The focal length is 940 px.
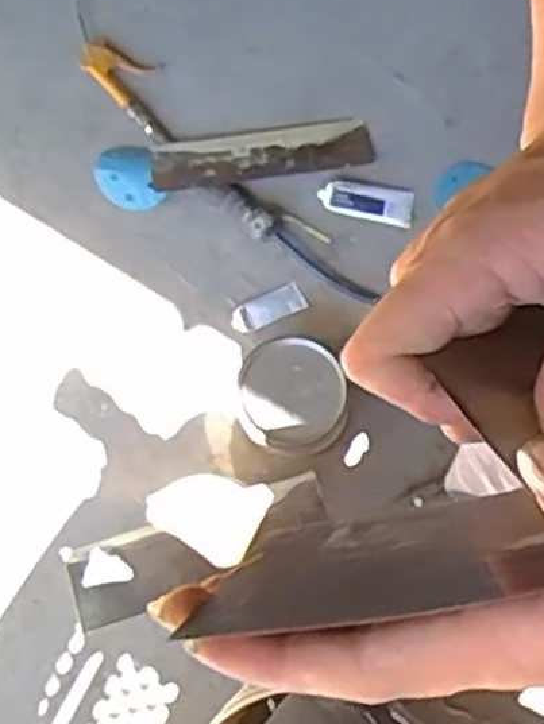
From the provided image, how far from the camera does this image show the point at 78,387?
1295 millimetres

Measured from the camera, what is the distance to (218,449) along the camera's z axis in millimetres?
1291

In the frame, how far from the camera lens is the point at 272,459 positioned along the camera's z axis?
4.328 ft

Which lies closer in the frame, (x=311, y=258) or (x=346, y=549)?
(x=346, y=549)

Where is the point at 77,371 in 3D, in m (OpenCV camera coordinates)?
(-0.265, 0.012, 1.291)

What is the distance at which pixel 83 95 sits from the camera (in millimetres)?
1417

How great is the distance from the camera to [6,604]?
125.6cm

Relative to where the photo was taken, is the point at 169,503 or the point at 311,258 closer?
the point at 169,503

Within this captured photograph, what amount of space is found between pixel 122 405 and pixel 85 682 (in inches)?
14.13

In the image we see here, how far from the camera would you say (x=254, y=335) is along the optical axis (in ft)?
4.338

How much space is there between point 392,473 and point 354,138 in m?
0.502

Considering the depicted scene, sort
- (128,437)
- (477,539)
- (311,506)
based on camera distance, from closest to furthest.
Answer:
(477,539) < (311,506) < (128,437)

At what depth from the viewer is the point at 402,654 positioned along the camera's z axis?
0.730 feet

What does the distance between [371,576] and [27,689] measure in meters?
1.102

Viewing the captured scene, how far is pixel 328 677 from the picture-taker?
0.230 metres

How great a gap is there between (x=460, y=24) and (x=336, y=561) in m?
1.313

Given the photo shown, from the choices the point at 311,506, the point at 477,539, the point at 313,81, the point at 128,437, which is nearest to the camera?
the point at 477,539

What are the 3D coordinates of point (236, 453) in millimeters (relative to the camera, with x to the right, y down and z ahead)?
(-48, 126, 1318)

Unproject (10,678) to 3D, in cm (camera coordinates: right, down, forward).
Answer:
(-33.7, 40.6, 123.9)

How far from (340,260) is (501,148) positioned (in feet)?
0.967

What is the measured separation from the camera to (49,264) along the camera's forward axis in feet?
4.511

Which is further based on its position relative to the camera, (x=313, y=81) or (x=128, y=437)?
(x=313, y=81)

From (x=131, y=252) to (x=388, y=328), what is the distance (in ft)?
3.802
